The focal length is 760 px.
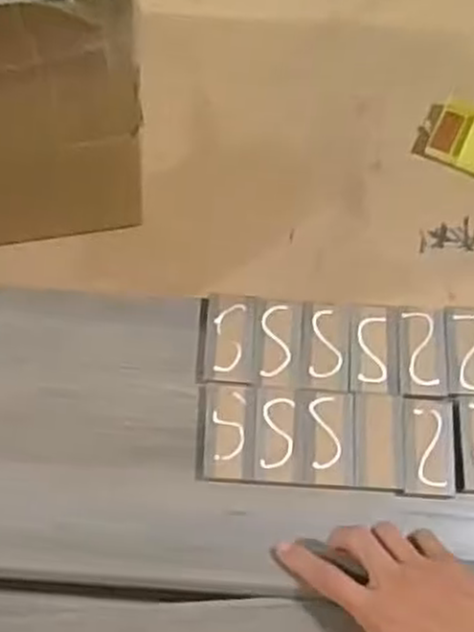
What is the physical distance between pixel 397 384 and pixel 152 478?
0.22 metres

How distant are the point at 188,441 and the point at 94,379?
0.10m

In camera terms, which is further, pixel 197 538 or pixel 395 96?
pixel 395 96

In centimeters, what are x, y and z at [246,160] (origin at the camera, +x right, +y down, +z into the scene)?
(0.8, -14.3, 75.0)

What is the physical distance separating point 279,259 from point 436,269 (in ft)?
0.47

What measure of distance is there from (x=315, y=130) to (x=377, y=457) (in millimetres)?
333

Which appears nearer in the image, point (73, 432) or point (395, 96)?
point (73, 432)

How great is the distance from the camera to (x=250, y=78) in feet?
2.59

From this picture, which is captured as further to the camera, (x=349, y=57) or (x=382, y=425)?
(x=349, y=57)

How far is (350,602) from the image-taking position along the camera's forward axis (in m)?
0.49

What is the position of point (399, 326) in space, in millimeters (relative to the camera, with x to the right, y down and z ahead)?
(138, 11, 663)

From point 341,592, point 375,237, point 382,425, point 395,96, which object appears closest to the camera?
point 341,592

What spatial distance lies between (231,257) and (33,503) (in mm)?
278

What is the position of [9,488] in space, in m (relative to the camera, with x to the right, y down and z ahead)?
(-0.180, 0.136, 0.579)

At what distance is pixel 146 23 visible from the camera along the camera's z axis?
0.78m

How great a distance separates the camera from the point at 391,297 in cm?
68.7

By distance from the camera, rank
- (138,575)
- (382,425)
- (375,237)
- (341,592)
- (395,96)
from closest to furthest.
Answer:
1. (341,592)
2. (138,575)
3. (382,425)
4. (375,237)
5. (395,96)

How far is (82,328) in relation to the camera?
0.65 meters

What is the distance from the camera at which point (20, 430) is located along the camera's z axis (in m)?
0.60

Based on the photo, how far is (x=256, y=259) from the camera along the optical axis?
2.290 feet

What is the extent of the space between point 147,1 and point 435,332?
425 mm

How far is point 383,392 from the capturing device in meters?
0.64

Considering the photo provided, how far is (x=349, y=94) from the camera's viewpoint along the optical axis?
0.80 m
